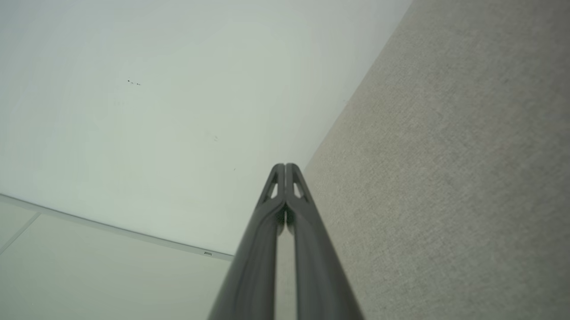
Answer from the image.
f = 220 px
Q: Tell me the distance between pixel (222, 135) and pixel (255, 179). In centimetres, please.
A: Around 19.9 cm.
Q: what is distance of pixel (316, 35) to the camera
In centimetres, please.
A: Around 51.2 cm.
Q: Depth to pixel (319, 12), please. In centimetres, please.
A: Around 48.5 cm.
